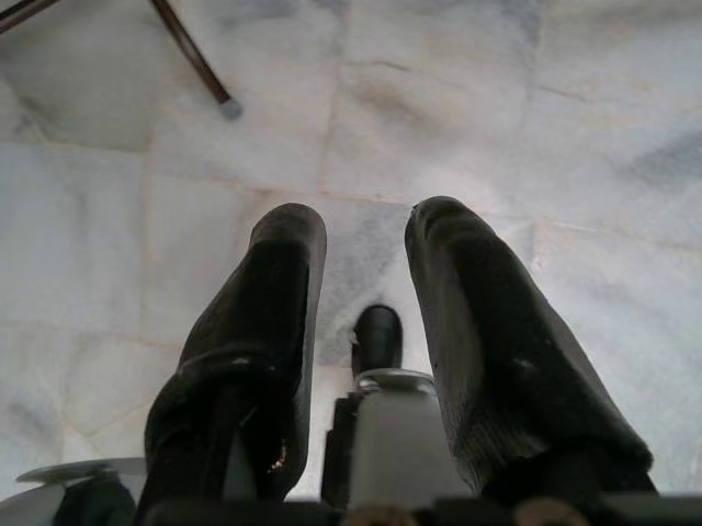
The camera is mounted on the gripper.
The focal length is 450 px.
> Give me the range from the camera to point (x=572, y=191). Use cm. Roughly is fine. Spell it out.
Sixty-four centimetres.
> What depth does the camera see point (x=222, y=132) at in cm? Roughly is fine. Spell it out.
Sixty-eight centimetres.
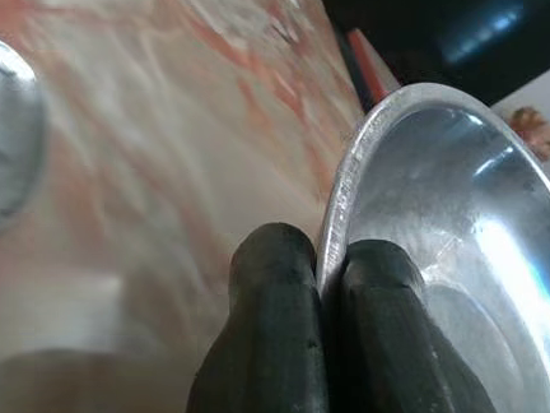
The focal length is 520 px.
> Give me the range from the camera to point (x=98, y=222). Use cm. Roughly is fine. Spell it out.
Sixteen centimetres.
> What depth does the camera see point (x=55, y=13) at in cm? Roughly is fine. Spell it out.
Twenty centimetres.
